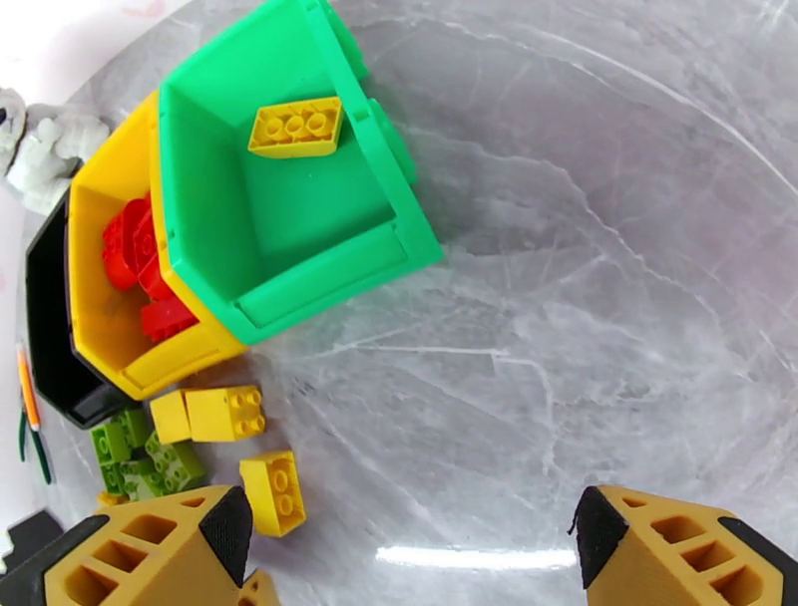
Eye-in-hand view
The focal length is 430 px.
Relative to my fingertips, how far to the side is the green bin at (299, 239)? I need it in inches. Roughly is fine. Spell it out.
Left three inches.

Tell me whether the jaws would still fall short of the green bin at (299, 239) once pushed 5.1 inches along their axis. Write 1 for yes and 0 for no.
1

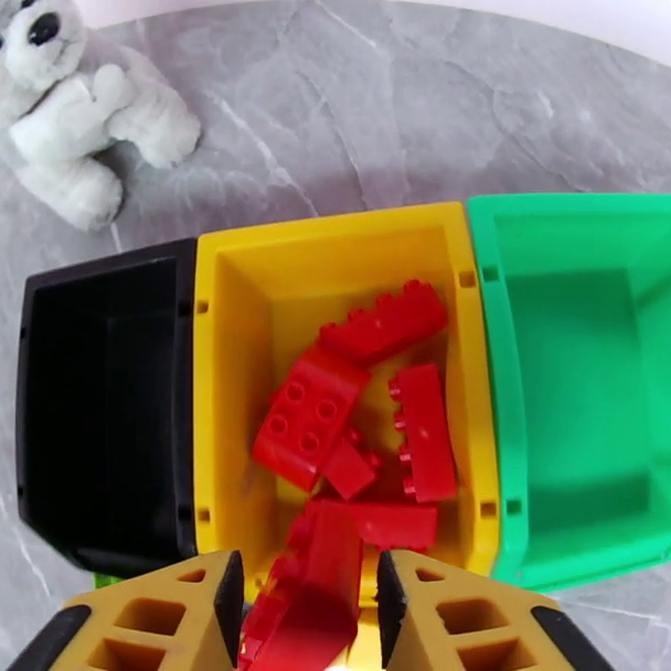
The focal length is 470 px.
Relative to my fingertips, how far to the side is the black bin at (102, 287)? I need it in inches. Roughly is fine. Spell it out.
Left five inches.

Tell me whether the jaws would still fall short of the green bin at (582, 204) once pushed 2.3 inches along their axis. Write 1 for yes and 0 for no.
1

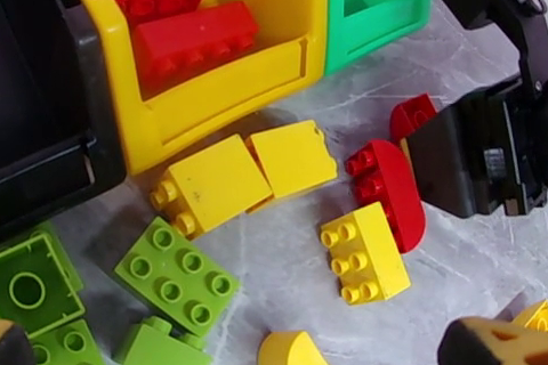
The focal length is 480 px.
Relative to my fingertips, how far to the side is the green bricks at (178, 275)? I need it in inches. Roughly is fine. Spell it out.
Left one inch.

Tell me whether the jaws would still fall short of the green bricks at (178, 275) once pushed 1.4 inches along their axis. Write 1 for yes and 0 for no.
1

